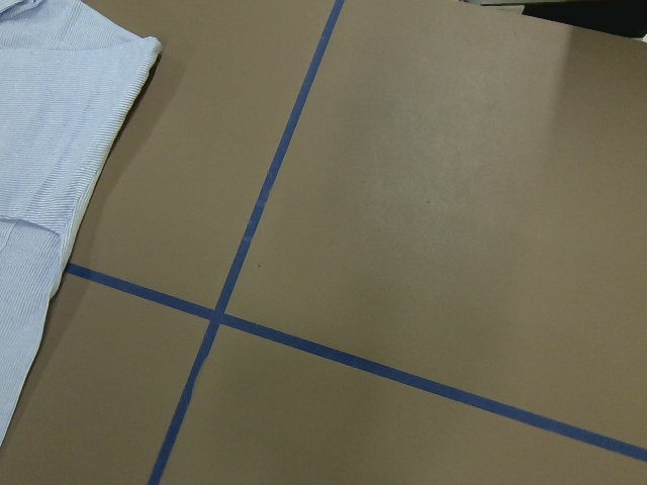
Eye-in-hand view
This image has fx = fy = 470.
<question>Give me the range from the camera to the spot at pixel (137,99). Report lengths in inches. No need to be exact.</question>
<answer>That's 20 in.</answer>
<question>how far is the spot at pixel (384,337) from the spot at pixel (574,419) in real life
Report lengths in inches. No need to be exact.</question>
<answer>Estimated: 7 in.</answer>
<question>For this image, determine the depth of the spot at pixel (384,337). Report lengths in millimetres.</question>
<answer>418 mm or so.</answer>
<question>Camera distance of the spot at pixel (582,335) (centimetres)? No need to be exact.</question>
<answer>Somewhere near 41 cm.</answer>
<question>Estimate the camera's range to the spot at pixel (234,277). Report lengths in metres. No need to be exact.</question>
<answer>Close to 0.44 m.</answer>
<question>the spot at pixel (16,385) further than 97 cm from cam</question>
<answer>Nope</answer>
